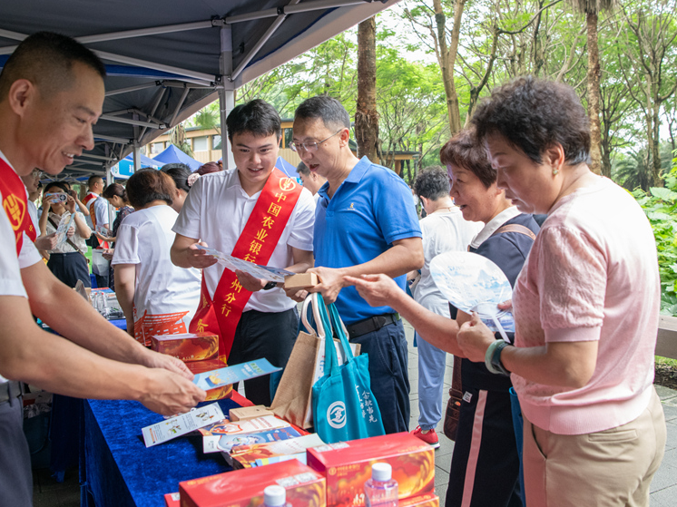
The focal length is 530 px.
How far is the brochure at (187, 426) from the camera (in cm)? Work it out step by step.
Edge pixels: (143, 439), (221, 410)
True span ≈ 29.0 cm
Span in pixels = √((221 − 143)² + (439 − 410)²) = 83 px
Depth = focal length × true span ÷ span in pixels = 530 × 29.0 ÷ 83 = 185.2 cm
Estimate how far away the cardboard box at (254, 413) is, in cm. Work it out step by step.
Edge pixels: (229, 418), (272, 410)
True span ≈ 15.2 cm
Span in pixels = √((272 − 229)² + (418 − 410)²) = 44 px
Depth = focal length × true span ÷ span in pixels = 530 × 15.2 ÷ 44 = 183.1 cm
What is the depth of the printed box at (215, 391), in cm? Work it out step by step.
Edge pixels: (205, 359), (215, 400)
True span ≈ 18.0 cm
Span in pixels = √((215 − 205)² + (400 − 359)²) = 42 px
Depth = focal length × true span ÷ span in pixels = 530 × 18.0 ÷ 42 = 227.1 cm
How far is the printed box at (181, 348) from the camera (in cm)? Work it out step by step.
Edge pixels: (153, 349), (218, 344)
True span ≈ 29.3 cm
Span in pixels = √((218 − 153)² + (349 − 344)²) = 65 px
Depth = focal length × true span ÷ span in pixels = 530 × 29.3 ÷ 65 = 238.9 cm
